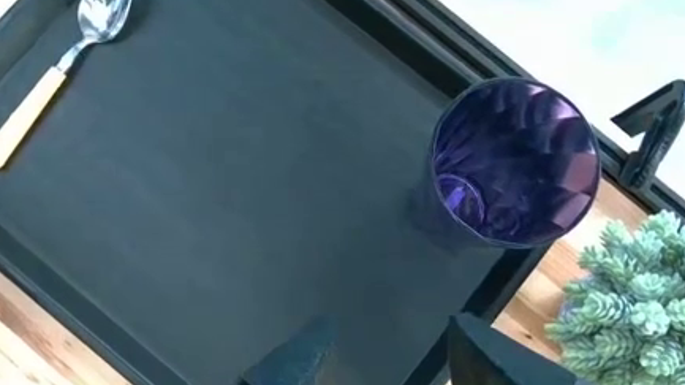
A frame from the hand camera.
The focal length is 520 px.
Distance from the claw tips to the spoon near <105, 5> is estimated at 44.0 centimetres.
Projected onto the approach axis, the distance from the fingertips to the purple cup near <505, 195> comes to 28.0 centimetres.
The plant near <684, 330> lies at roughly 29.3 centimetres from the camera.
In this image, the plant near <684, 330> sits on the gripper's right.
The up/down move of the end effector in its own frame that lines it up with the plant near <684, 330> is 9.3 centimetres down.
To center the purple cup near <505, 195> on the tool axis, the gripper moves 10.6 centimetres to the right and 4.4 centimetres down.
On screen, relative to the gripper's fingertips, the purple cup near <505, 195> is higher.
